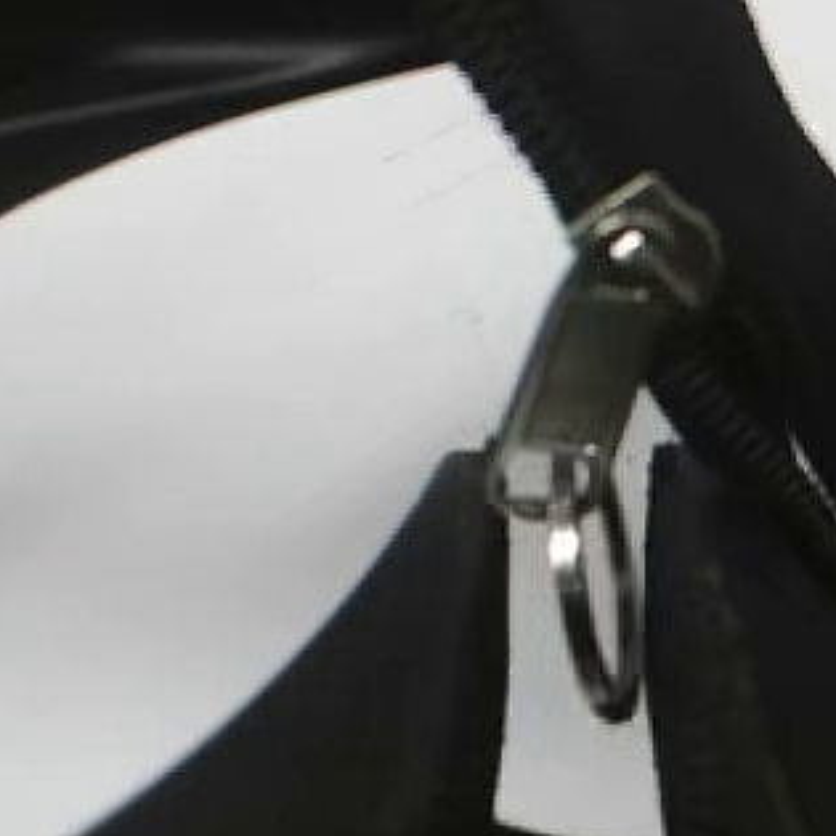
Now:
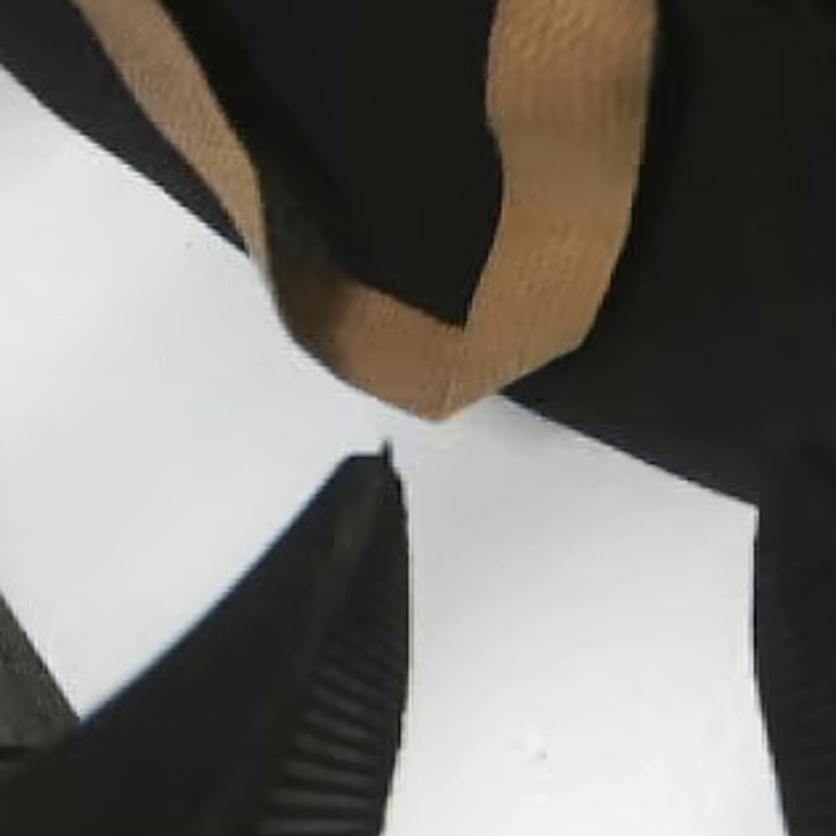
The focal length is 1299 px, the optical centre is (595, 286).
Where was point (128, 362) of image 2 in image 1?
out of view
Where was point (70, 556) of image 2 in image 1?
out of view
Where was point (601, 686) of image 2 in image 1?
out of view
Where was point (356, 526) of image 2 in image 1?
on the gripper
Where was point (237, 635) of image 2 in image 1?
on the gripper
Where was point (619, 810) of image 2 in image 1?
out of view
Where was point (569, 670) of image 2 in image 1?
out of view
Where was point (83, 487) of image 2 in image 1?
out of view
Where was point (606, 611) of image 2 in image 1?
out of view
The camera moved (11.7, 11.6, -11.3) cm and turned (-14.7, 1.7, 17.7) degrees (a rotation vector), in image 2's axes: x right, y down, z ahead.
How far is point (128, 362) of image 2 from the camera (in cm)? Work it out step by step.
In image 1: out of view, so can't triangulate
Estimated depth ≈ 41.0 cm
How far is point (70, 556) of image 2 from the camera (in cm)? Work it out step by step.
In image 1: out of view, so can't triangulate
Estimated depth ≈ 40.0 cm
